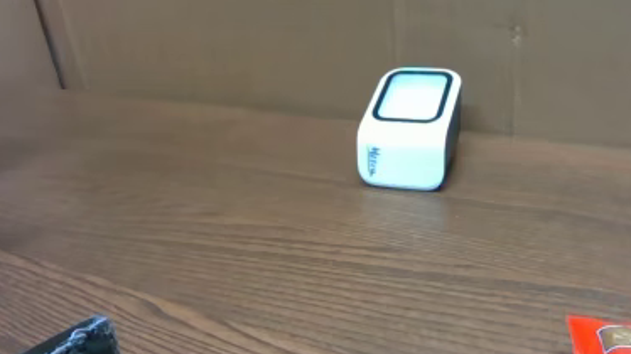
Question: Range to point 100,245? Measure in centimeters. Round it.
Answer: 52

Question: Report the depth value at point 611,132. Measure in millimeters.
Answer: 565

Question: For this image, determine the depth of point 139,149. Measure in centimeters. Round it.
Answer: 73

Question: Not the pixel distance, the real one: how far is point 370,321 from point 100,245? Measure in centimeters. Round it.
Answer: 27

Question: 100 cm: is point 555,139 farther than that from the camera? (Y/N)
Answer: N

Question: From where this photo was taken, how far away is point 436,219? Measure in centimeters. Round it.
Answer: 48

